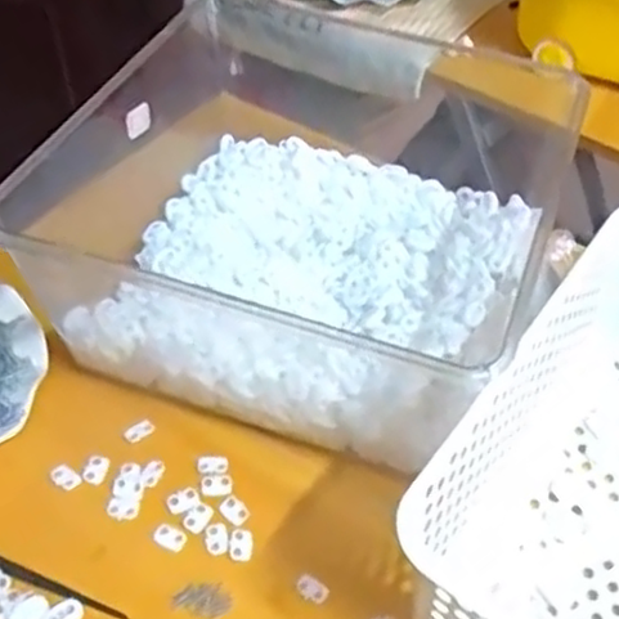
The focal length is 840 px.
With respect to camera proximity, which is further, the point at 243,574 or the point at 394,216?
the point at 394,216

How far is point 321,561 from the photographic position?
1.593 feet

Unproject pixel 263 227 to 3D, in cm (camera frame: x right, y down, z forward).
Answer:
(-3.6, -6.4, 65.3)

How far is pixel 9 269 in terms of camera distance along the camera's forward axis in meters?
0.659

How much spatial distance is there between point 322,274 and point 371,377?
0.387 ft

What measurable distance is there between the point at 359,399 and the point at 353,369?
2.0 cm

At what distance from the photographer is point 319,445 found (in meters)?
0.526

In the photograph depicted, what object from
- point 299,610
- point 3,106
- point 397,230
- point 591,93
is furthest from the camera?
point 3,106

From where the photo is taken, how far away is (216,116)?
2.493 ft

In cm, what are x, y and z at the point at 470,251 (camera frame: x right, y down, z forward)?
(11.9, -4.3, 61.4)

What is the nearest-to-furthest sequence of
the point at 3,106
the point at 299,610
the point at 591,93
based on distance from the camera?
the point at 299,610
the point at 591,93
the point at 3,106

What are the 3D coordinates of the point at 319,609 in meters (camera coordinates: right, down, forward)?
(0.006, 0.167, 0.469)

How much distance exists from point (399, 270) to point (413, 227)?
55mm

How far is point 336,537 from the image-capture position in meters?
0.497

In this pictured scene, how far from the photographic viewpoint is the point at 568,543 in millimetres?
495

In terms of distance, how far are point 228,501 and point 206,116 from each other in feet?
1.269

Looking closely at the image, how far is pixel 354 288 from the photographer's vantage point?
1.939 ft

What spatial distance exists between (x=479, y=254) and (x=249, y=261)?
16.9 centimetres

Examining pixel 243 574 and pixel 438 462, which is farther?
pixel 243 574

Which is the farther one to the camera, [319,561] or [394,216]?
[394,216]

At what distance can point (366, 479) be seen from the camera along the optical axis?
530mm

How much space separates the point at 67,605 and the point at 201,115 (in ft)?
1.493

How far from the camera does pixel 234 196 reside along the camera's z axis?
666 mm
